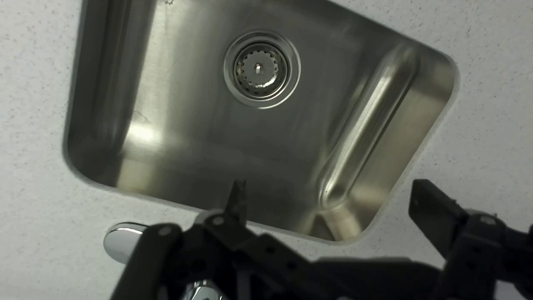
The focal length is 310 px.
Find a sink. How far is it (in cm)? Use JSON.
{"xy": [188, 125], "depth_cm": 49.0}
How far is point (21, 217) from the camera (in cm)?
35.0
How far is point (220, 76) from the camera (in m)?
0.466
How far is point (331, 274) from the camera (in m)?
0.081
